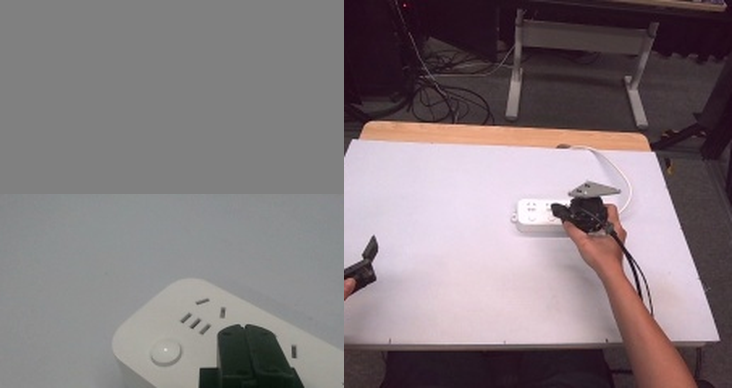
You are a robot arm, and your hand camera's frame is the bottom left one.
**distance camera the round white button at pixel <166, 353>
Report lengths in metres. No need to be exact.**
0.15 metres

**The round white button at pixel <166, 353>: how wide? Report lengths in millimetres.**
14 millimetres

